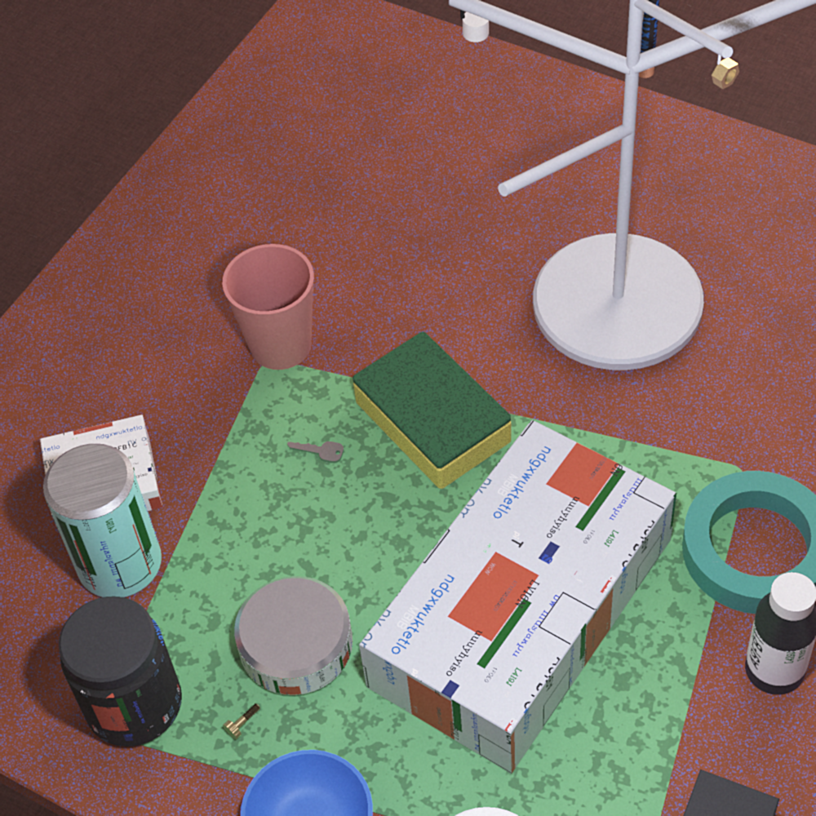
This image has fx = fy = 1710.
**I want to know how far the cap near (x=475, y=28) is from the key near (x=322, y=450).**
~35 cm

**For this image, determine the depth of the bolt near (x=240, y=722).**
124 cm, roughly.

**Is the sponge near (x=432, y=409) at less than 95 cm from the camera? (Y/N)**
N

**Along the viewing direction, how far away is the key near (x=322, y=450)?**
The key near (x=322, y=450) sits about 138 cm away.

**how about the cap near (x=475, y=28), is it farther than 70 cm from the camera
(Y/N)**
Y

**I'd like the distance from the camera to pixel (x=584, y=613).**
Close to 121 cm.

